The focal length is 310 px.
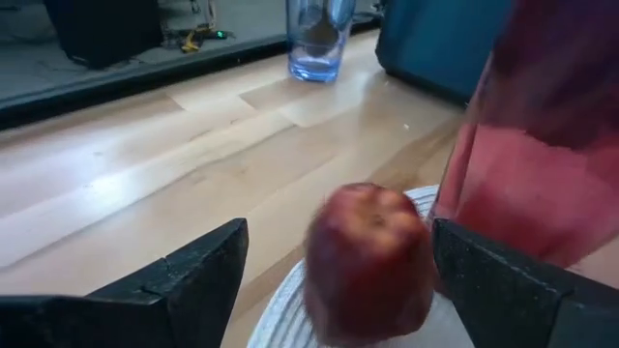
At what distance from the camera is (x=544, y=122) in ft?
0.334

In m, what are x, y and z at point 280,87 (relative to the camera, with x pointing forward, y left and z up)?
(0.342, 0.035, 0.098)

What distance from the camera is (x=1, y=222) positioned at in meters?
0.186

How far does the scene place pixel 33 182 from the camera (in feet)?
0.693

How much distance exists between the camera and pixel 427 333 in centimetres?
16.3

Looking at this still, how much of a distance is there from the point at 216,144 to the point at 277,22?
299.4 centimetres

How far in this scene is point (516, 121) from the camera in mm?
110

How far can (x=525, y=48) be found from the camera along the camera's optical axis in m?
0.101

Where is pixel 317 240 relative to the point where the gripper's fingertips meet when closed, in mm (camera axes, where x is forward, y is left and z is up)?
(15, 8, -6)

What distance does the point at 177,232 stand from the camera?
0.194 m

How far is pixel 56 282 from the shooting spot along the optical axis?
16.4 centimetres

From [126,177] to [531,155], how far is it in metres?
0.239

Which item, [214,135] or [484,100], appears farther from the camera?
[214,135]

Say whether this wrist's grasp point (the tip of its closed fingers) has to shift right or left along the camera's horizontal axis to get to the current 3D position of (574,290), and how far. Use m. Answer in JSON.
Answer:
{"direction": "right", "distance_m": 0.040}

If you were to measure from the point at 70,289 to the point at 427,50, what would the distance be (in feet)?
1.179

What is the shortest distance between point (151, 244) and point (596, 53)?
0.214m

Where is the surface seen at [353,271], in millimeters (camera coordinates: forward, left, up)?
(111, -15, -34)

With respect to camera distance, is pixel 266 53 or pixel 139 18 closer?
pixel 266 53

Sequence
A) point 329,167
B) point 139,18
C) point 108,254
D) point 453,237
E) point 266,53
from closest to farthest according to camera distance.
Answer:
point 453,237
point 108,254
point 329,167
point 266,53
point 139,18

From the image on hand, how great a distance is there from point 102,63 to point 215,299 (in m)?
2.403

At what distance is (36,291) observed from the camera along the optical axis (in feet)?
0.524

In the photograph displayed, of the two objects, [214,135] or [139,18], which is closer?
[214,135]

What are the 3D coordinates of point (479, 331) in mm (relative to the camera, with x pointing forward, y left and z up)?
(81, -44, -40)

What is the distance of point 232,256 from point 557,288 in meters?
0.077

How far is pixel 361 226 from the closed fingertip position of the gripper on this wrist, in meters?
0.010

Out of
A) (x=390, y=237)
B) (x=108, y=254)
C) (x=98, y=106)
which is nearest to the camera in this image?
(x=390, y=237)

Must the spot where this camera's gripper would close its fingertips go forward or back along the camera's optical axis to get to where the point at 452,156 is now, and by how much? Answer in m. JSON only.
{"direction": "forward", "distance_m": 0.047}
